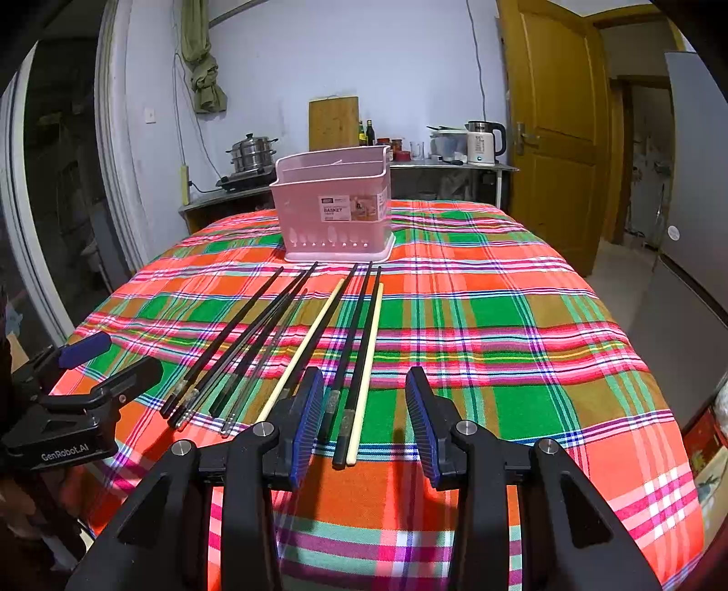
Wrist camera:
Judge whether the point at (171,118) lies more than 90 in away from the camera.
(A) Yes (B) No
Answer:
B
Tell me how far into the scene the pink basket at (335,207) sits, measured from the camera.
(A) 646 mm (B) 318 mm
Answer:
B
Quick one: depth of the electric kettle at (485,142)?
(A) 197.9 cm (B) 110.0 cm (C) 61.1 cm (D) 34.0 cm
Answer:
B
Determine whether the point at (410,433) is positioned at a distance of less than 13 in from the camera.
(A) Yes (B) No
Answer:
A
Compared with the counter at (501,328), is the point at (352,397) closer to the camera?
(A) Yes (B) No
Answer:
A
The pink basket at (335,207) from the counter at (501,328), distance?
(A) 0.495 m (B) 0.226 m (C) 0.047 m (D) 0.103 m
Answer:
B
